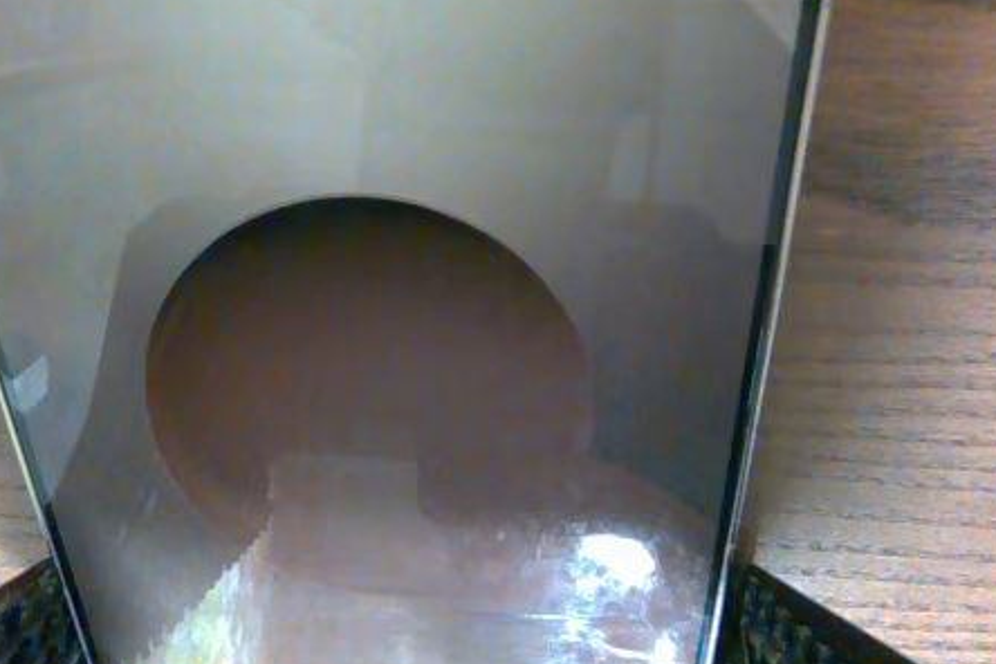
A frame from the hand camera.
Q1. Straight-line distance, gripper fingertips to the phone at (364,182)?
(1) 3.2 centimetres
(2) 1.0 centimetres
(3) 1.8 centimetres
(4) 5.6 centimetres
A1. (4) 5.6 centimetres

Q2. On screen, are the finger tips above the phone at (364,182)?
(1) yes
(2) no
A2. (2) no

